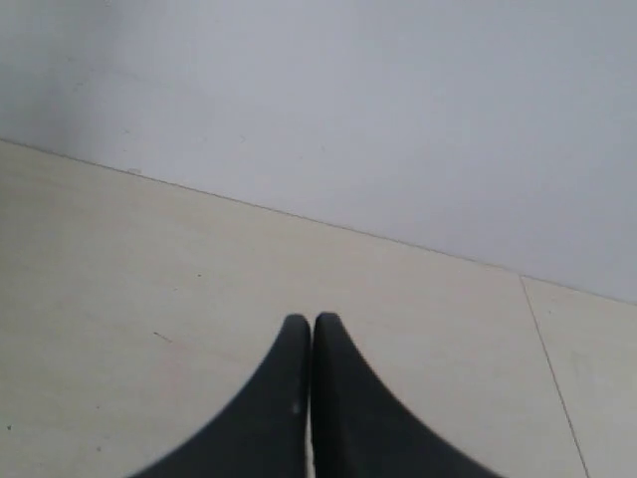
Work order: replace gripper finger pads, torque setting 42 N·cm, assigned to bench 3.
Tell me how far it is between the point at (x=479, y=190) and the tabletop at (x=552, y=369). 25.1 cm
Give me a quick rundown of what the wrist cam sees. The view is mostly a pale, beige flat surface with a few small dark specks and a thin seam on the right. A plain light grey area runs across the top, and two dark pointed gripper fingers come up from the bottom edge.
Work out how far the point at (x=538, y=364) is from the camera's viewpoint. 64.4 cm
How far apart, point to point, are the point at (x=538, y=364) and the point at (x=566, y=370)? 3.9 cm
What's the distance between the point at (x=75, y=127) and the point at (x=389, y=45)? 40.2 cm
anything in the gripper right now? No, nothing visible.
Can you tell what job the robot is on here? No task is evident from this frame.
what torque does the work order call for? The work order calls for 42 N·cm.
